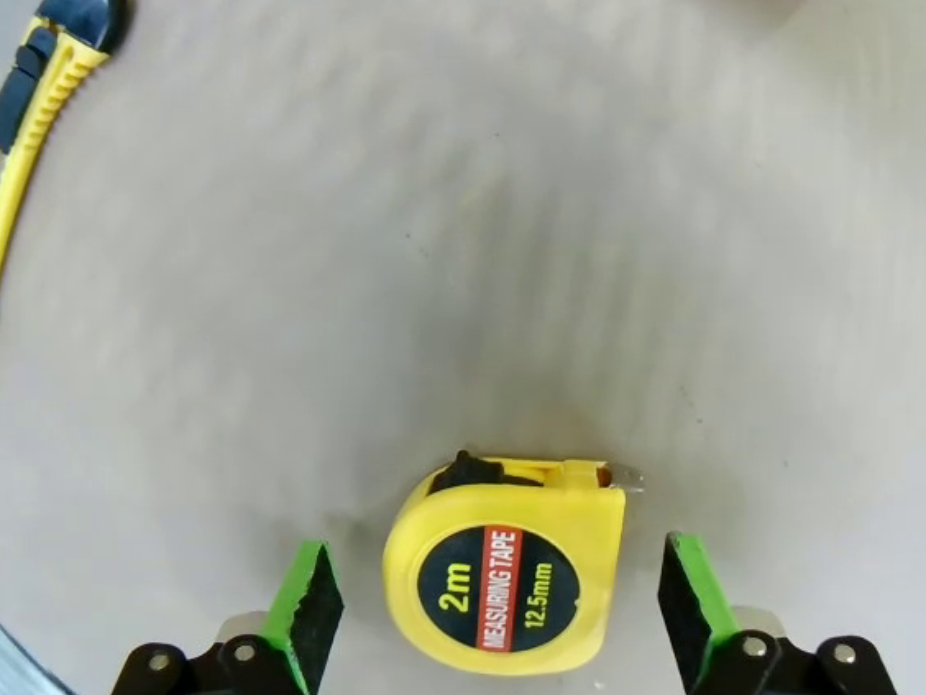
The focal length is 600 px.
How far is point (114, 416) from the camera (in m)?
0.15
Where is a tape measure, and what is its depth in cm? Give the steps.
Position in the image: (504, 567)
Endpoints: (385, 556), (614, 572)
Size in the image = sqrt((614 - 385)**2 + (572 - 556)**2) = 230 px
Actual size ~ 5.5 cm
Distance from the camera = focal length * actual size / size in the image = 600 * 5.5 / 230 = 14.3 cm
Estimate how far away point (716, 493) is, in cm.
15.3
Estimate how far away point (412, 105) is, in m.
0.13
